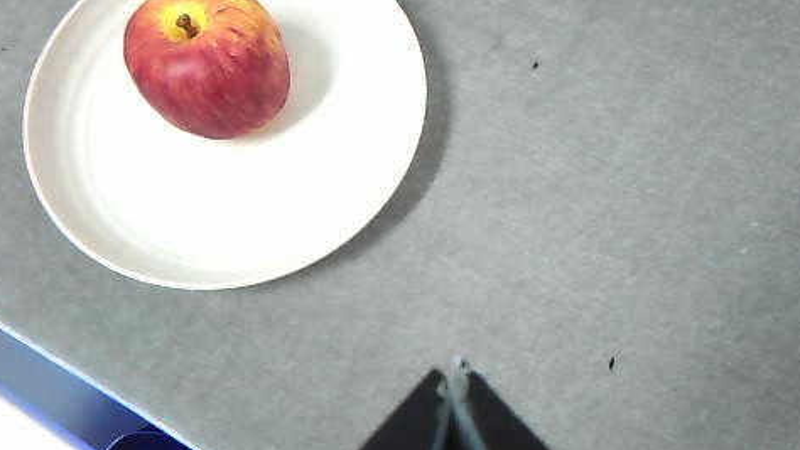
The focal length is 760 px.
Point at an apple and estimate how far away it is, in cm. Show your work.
Pixel: (205, 54)
Edges: (141, 93), (276, 26)
Size in pixels = sqrt((276 - 141)^2 + (93 - 26)^2) = 151 px
True size ≈ 7.0 cm
Distance from the camera = focal length * true size / size in pixels = 760 * 7.0 / 151 = 35.2 cm
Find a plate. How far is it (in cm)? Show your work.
Pixel: (167, 206)
Edges: (24, 111), (424, 111)
Size in pixels = 424 - 24 = 400 px
True size ≈ 20.2 cm
Distance from the camera = focal length * true size / size in pixels = 760 * 20.2 / 400 = 38.4 cm
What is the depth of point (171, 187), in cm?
39.1
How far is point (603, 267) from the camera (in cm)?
37.7
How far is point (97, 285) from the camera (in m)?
0.380
